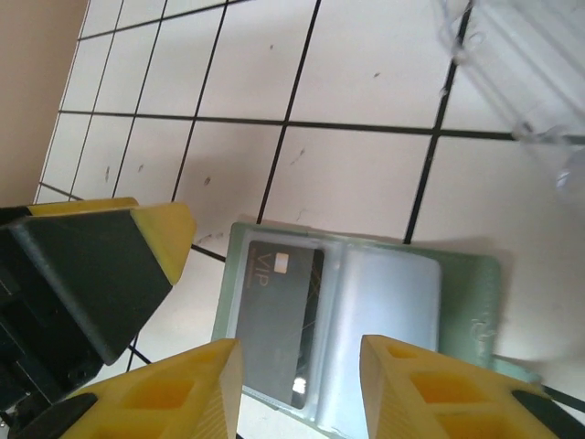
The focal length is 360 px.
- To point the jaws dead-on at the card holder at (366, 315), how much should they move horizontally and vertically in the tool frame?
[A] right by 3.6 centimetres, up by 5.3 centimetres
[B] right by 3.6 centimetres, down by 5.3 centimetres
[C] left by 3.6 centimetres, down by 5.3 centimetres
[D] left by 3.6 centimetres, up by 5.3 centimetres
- B
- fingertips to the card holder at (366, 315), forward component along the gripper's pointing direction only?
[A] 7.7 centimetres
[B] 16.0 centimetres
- A
